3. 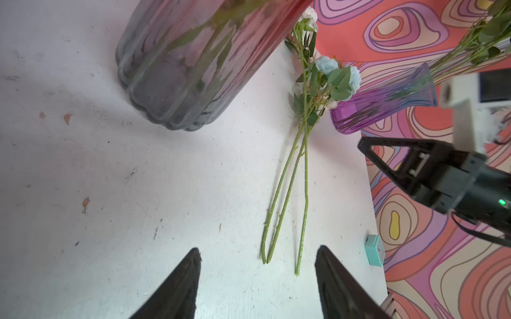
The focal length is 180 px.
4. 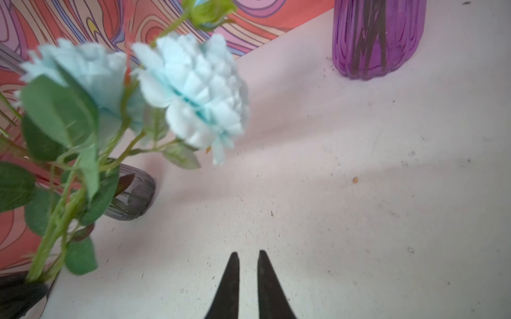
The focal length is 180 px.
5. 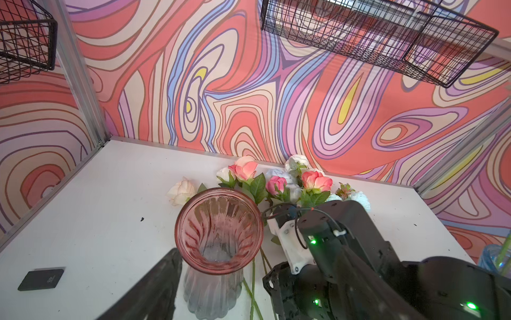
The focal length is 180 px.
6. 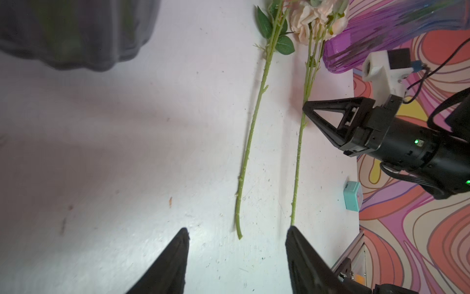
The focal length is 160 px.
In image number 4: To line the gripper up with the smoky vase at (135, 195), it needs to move 0.213 meters left.
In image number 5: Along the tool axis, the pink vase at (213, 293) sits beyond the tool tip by 0.081 meters.
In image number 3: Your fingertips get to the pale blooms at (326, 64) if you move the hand 0.148 meters right, 0.082 meters up and 0.347 meters forward.
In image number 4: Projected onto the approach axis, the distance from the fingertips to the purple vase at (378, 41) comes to 0.200 meters.
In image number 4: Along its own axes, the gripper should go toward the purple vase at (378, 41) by 0.171 meters right and 0.111 meters up.
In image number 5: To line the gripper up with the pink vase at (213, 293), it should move 0.059 meters left and 0.180 meters down.
